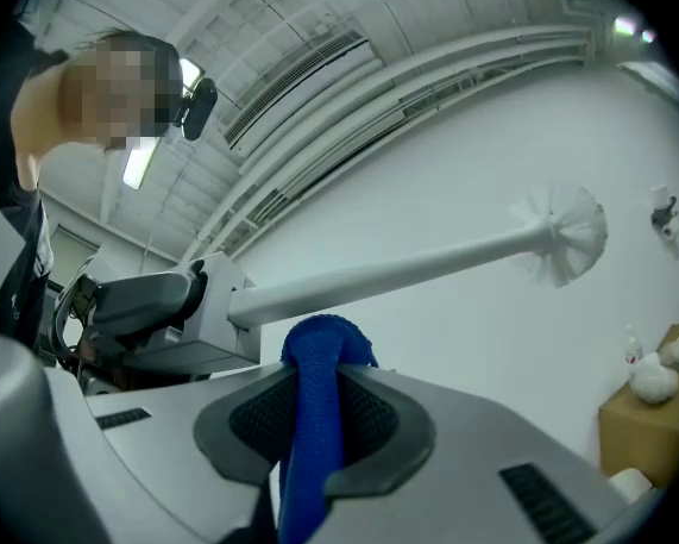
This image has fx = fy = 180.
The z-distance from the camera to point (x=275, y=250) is 1536 millimeters.
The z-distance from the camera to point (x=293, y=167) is 1263 millimeters.
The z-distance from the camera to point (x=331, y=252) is 1153 millimeters.
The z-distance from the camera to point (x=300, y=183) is 1491 millimeters.
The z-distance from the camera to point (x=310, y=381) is 91 millimeters.
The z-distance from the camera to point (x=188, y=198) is 1476 millimeters.
